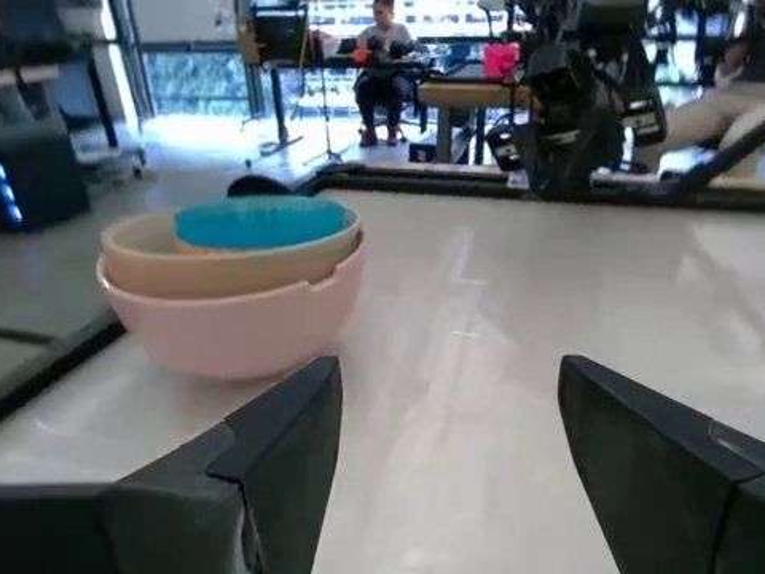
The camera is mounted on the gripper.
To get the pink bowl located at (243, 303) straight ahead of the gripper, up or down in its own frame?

Down

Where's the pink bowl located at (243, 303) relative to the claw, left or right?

Left

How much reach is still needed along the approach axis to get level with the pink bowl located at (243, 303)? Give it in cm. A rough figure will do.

18 centimetres

